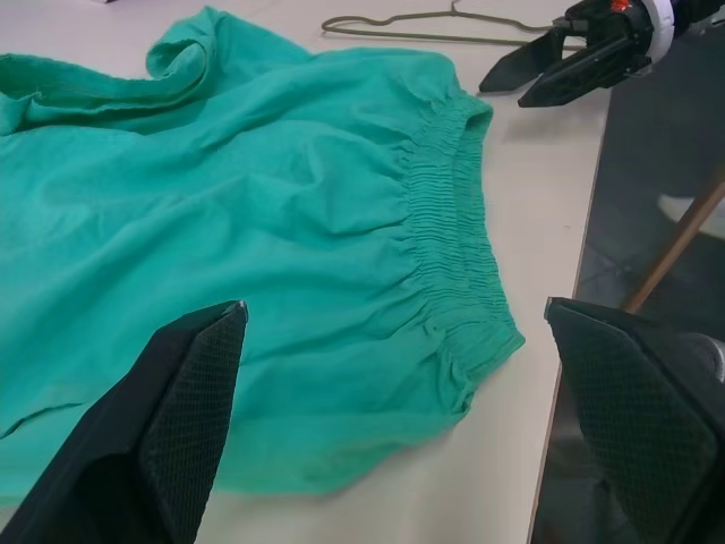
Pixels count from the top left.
Input: Is the distance from the camera to the gathered elastic waistband at (453,214) greater than the distance to the spot at (539,159)? Return a boolean.
Output: False
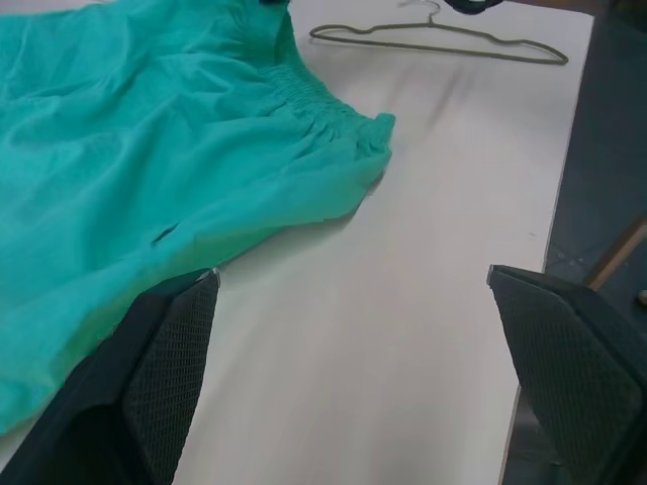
Input: Is the distance from the camera to the spot at (480,90) greater than the distance to the spot at (255,276)? Return a boolean.
Output: True
